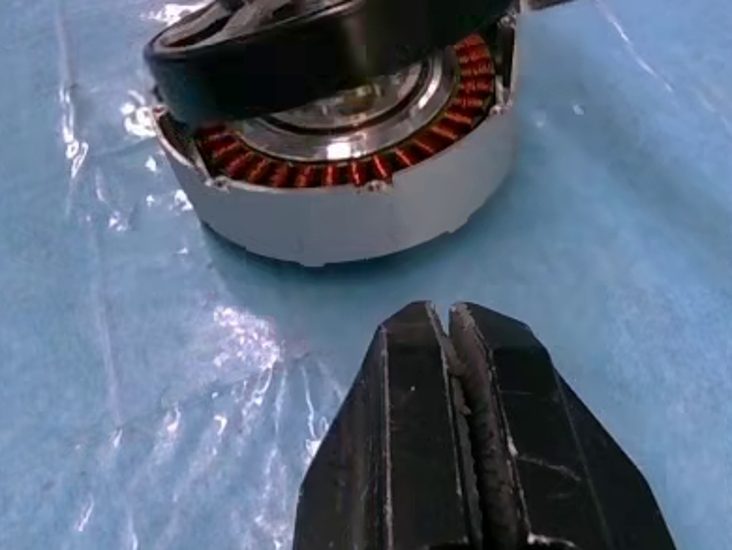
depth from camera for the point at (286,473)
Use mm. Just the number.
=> 145
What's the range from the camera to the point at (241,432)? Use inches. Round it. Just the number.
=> 6
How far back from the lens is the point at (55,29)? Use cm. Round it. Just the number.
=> 25
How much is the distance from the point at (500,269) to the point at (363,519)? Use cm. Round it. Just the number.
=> 11
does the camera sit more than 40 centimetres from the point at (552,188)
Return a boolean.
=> False
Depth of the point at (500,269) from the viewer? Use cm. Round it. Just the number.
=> 17
